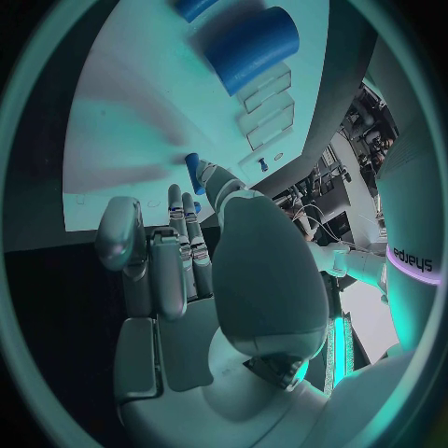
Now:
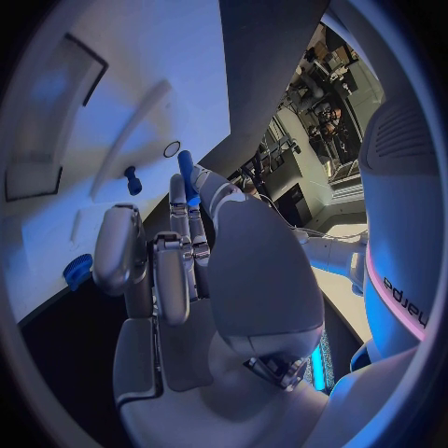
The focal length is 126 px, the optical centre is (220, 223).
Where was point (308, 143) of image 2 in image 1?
[359, 172]
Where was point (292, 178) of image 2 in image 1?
[340, 205]
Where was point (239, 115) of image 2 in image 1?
[307, 144]
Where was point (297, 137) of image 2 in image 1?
[348, 165]
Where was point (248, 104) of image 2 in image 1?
[314, 138]
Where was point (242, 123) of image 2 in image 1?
[307, 149]
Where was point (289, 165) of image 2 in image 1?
[338, 192]
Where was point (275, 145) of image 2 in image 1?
[326, 170]
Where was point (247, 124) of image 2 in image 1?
[310, 150]
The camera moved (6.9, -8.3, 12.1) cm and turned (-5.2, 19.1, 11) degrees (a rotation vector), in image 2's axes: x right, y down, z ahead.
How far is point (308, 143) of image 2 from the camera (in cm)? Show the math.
Same point in image 1: (359, 172)
Lens distortion: too large to triangulate
Estimated depth ≈ 234.8 cm
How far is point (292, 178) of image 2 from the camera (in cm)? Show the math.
Same point in image 1: (340, 205)
Lens distortion: too large to triangulate
Estimated depth ≈ 129.7 cm
